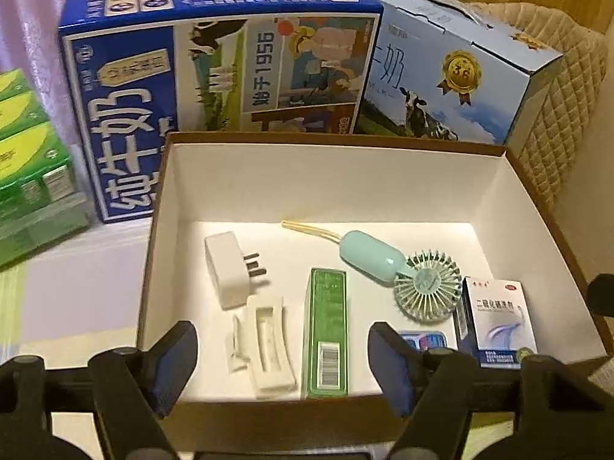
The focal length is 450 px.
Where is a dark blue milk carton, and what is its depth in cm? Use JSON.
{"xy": [221, 77], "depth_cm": 37.7}
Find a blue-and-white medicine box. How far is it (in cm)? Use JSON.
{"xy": [500, 320], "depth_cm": 36.8}
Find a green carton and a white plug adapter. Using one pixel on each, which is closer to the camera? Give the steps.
Green carton: pixel (326, 330), depth ≈ 33.6 cm
White plug adapter: pixel (227, 269), depth ≈ 37.8 cm
Compare the depths: 33.6 < 37.8
Closer: green carton
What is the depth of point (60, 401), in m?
0.085
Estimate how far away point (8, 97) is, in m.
0.450
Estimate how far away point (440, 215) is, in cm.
49.4
